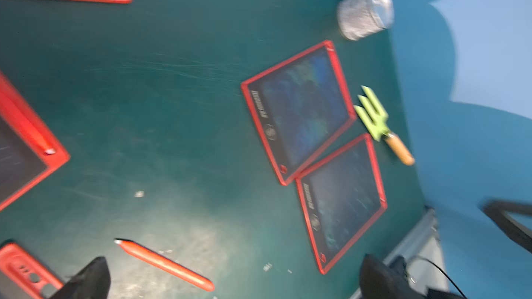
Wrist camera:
Operator: Distance from the jaw tips to the thin red stylus at (128, 246) along the approach axis in meters? Roughly is fine.
Robot: 0.09
Operator: How far must I translate sideways so my jaws align with the tablet at (297, 96) in meters? Roughly is fine.
Robot: right: 0.09
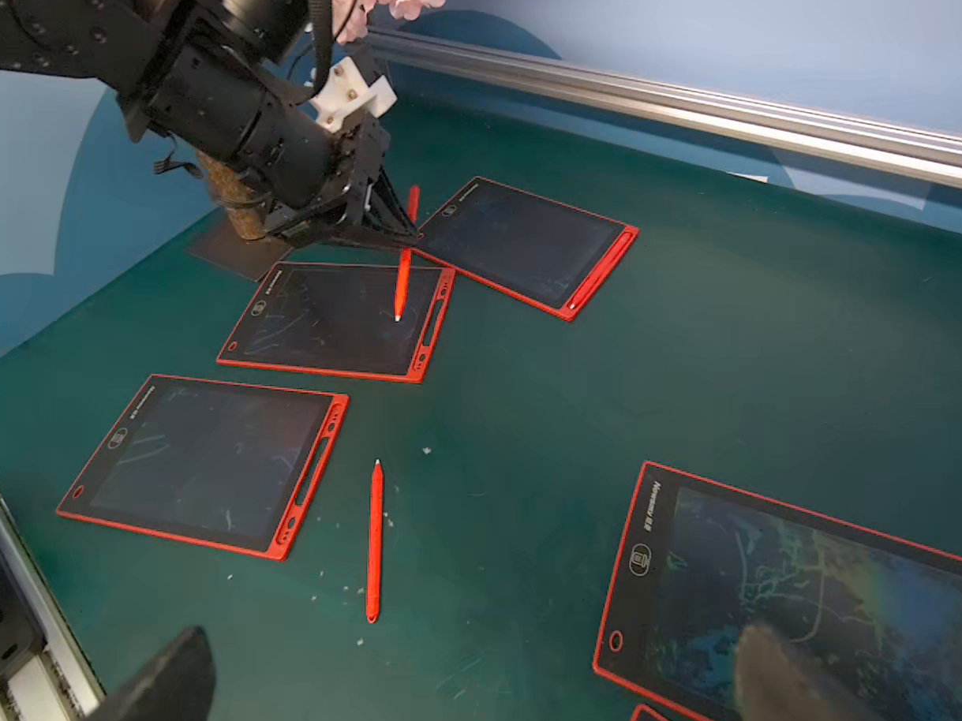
Operator: Distance from the jaw tips to the red pen at (374, 539) along the approach axis in meters? Roughly is fine.
Robot: 0.24
Operator: How far must I translate sideways so my jaws align with the red pen at (374, 539) in meters? Roughly is fine.
Robot: left: 0.07
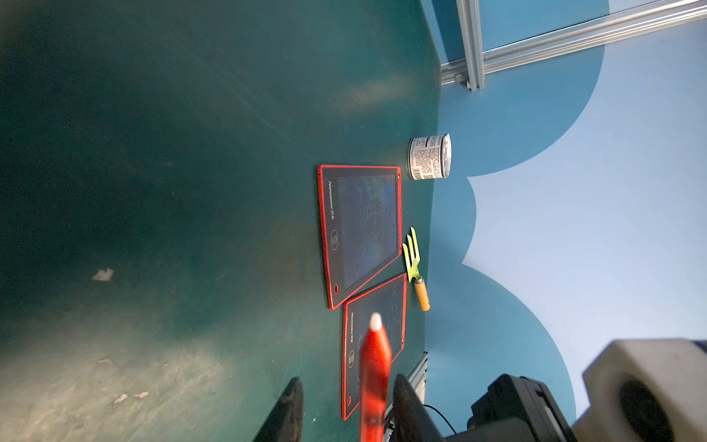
Operator: Distance from the jaw tips to the green hand fork at (411, 253) along the approach axis in meters? Roughly is fine.
Robot: 0.36
Operator: How far must I translate sideways so my jaws align with the green hand fork at (411, 253) in meters? Roughly is fine.
Robot: right: 0.12
